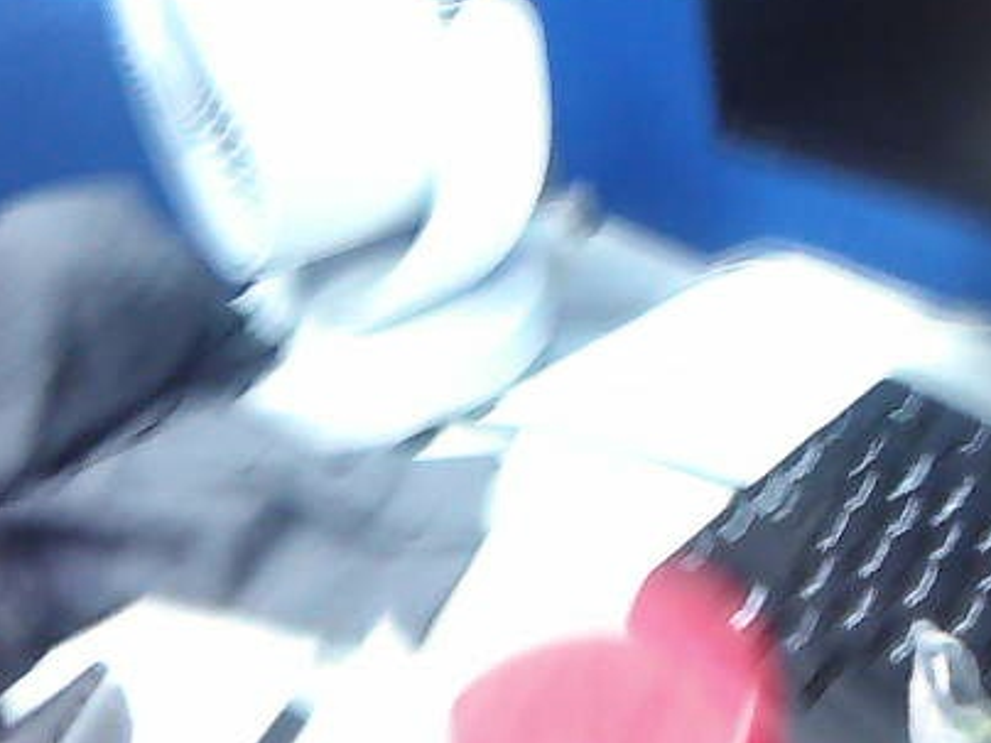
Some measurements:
tool tip to the white fan seen at column 339, row 84 along axis = 15.9 inches
the white fan seen at column 339, row 84 lateral offset from jaws = Left: 5.0 inches
